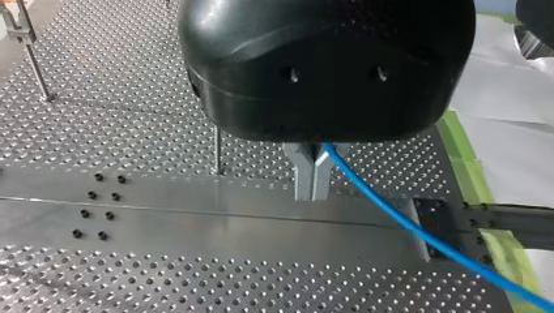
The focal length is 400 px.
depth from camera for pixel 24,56 69.9 cm
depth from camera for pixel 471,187 62.4 cm
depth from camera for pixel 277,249 50.8 cm
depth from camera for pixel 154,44 77.2 cm
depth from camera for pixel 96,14 81.5 cm
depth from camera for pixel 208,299 45.5 cm
